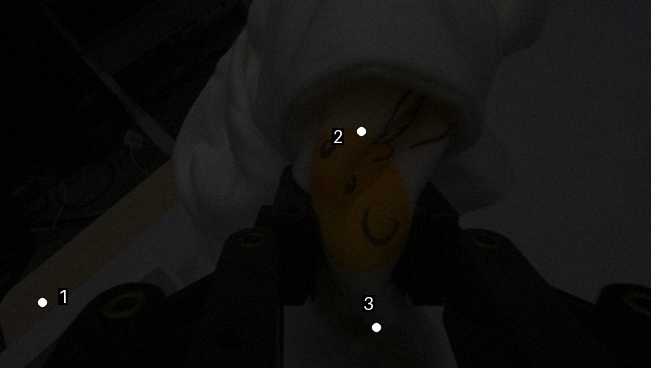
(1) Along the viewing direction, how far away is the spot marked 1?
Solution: 382 mm
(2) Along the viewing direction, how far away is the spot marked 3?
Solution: 88 mm
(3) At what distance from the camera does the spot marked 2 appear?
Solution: 76 mm
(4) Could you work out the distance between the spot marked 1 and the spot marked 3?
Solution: 462 mm
